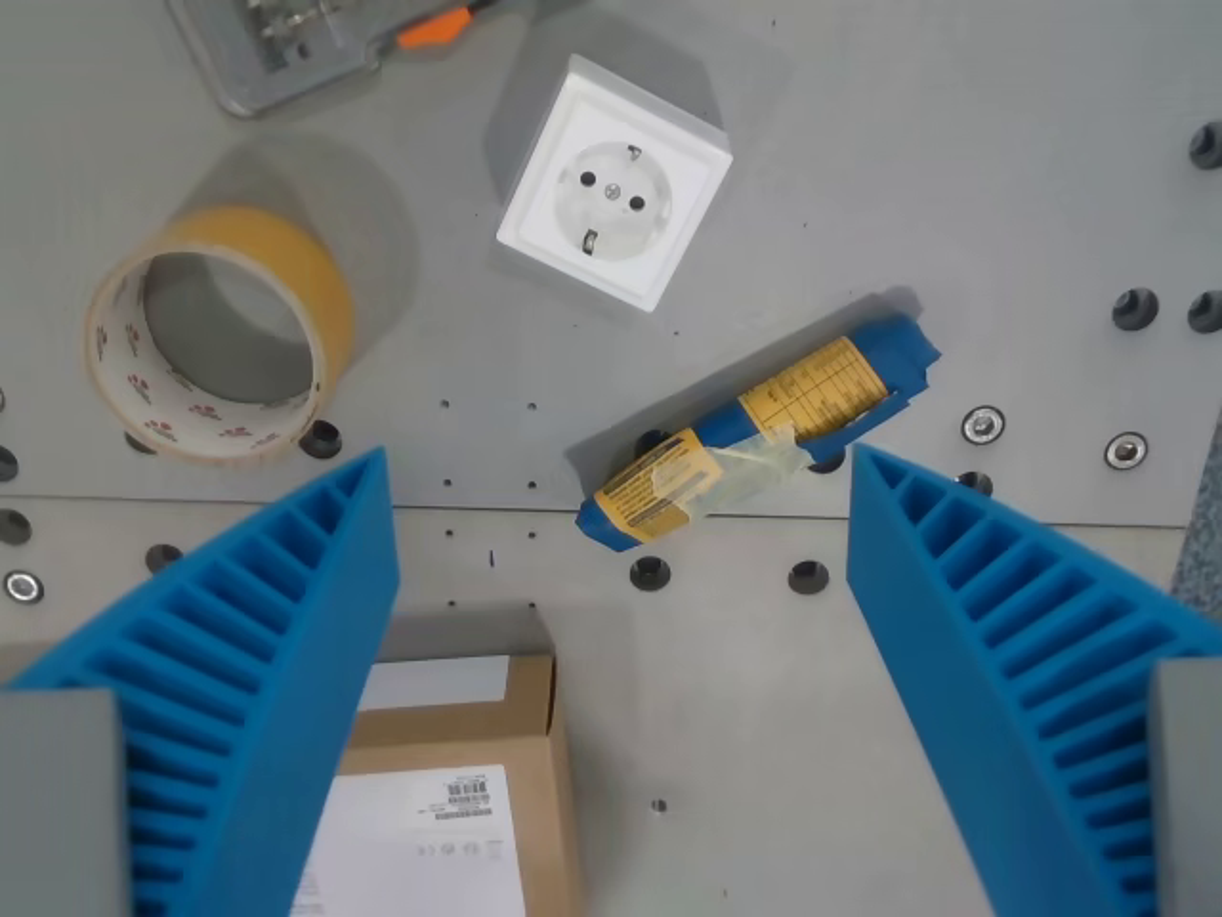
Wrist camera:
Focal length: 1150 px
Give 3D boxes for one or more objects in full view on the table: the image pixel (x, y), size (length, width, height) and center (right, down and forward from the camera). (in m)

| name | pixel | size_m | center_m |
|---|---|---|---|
| white power socket | [617, 182] | [0.063, 0.060, 0.050] | [0.001, -0.100, 0.410] |
| yellow tape roll | [163, 411] | [0.090, 0.083, 0.050] | [-0.142, -0.047, 0.434] |
| blue yellow tube package | [852, 384] | [0.150, 0.035, 0.035] | [0.057, -0.010, 0.461] |

